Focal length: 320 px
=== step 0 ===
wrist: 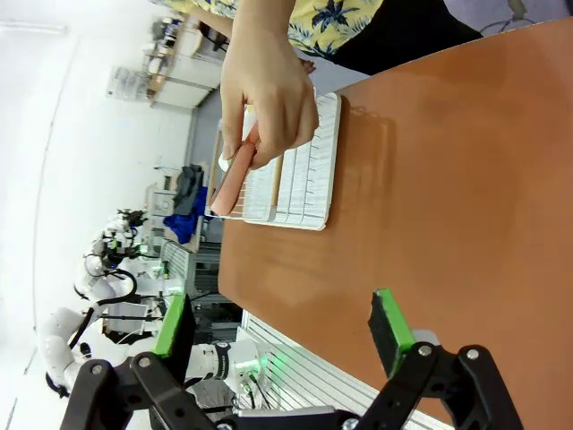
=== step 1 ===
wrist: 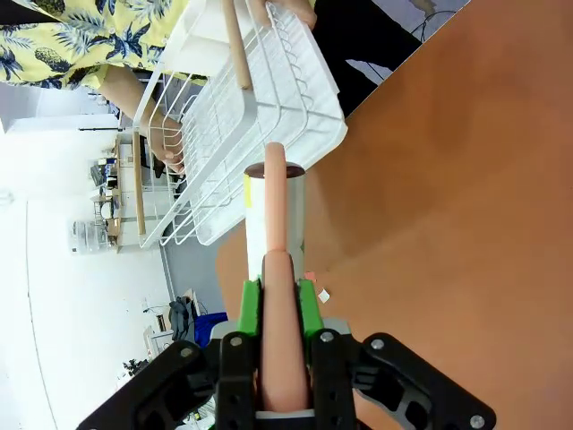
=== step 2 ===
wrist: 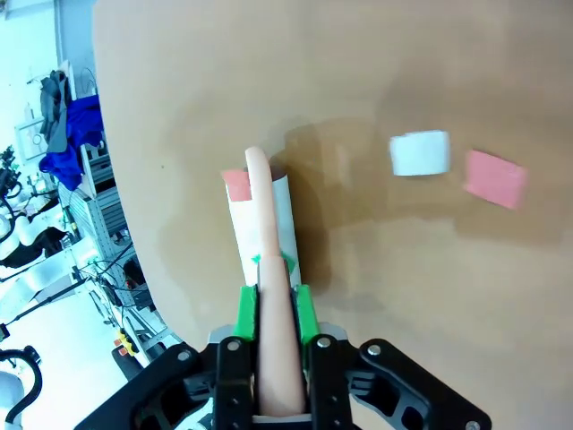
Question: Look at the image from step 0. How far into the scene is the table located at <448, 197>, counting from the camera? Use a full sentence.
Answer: Seen from the camera, the table located at <448, 197> lies at a depth of 451 mm.

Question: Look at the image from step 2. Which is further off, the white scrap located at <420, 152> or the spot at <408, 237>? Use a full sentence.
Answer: Given the white scrap located at <420, 152> and the spot at <408, 237>, the farther one from the lens is the spot at <408, 237>.

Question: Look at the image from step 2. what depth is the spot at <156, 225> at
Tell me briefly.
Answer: The scene depth at the spot at <156, 225> is 419 mm.

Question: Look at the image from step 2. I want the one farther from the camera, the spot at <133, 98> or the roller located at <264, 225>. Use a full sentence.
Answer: Of the spot at <133, 98> and the roller located at <264, 225>, the one farther from the camera is the spot at <133, 98>.

